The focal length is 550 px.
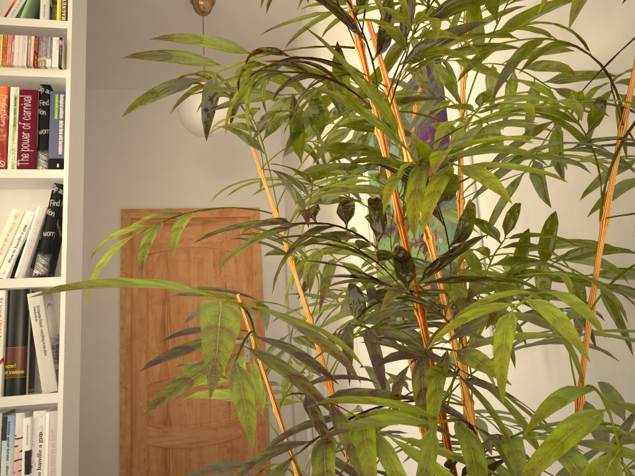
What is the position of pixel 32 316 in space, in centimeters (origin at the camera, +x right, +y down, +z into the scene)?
(-89, 26, 171)

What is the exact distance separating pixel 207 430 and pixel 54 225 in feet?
7.17

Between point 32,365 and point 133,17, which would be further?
point 133,17

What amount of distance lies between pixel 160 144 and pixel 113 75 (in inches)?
21.2

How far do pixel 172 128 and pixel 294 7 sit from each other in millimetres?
1332

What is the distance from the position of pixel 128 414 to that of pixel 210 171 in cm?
169

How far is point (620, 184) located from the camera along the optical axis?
0.66m

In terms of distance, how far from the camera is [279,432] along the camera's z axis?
363cm

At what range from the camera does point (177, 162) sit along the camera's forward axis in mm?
3845

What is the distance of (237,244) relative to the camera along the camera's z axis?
3.83 m

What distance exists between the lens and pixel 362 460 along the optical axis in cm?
40

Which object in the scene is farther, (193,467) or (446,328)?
(193,467)

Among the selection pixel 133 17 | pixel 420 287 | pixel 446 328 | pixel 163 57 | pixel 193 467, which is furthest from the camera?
pixel 193 467

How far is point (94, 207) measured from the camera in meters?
3.67

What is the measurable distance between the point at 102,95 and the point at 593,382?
372 centimetres

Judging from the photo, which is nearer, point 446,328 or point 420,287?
point 446,328

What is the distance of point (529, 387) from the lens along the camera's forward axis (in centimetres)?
108

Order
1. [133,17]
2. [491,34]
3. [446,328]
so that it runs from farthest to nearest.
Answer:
1. [133,17]
2. [491,34]
3. [446,328]

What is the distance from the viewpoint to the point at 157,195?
3.77 meters

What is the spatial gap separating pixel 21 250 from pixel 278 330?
2.18 meters

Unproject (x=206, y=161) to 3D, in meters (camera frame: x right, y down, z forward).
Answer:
(-0.78, -0.51, 3.89)

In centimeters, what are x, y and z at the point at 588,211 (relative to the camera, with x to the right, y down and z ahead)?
(45, -4, 91)

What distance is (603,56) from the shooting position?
2.85ft
